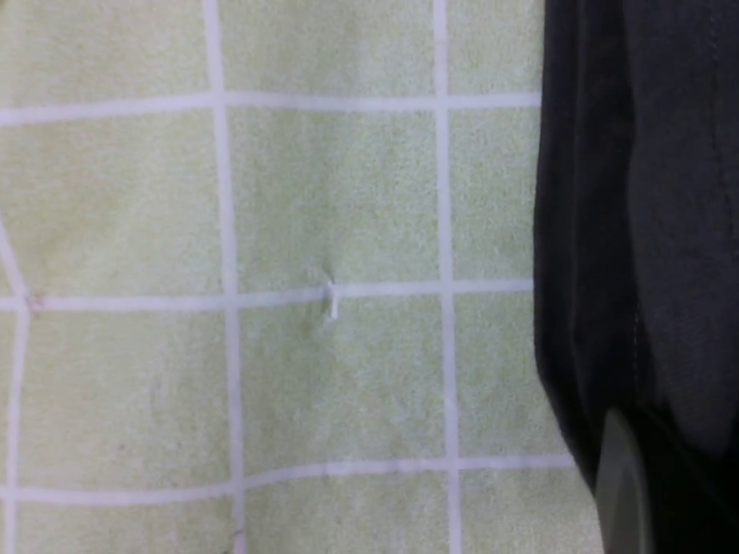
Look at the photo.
- Estimate the distance between the camera and the spot at 382,377. I need it in centimeters. Digits only.
= 14.7
- need distance the spot at 189,198 to the spot at 382,377
I need it in centimeters. Digits only.
= 5.3
- The spot at 15,108 is how far from the camera (centimeters)? Digits only.
= 13.8
- Depth reading at the spot at 517,322 (centimeters)? Digits only.
= 14.8
- Depth to the spot at 251,35, please. I need it in centimeters. Digits only.
= 13.0
- Check whether the distance from the camera to the spot at 189,198 is below 20 cm.
= Yes
- Has the spot at 611,145 got more than 30 cm of space between it and the camera?
= No
- how about the spot at 178,191, is it farther than 20 cm from the camera
= No
